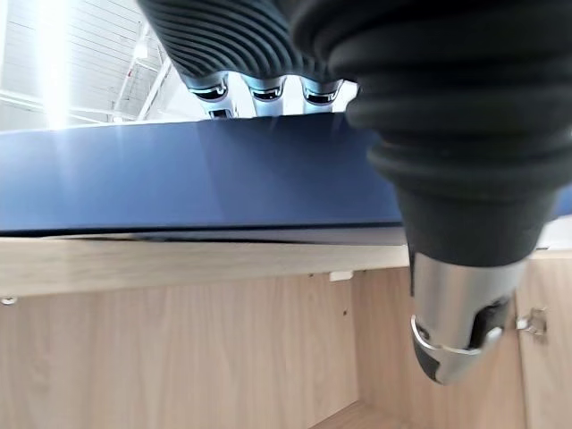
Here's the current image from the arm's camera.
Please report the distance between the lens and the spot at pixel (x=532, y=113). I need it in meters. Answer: Approximately 0.045 meters.
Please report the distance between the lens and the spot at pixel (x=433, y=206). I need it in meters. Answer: Approximately 0.060 meters.
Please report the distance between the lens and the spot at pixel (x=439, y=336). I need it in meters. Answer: Approximately 0.078 meters.
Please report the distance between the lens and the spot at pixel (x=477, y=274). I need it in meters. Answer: Approximately 0.064 meters.
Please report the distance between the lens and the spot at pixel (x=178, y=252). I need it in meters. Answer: Approximately 0.120 meters.
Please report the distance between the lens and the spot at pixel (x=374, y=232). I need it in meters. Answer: Approximately 0.100 meters.
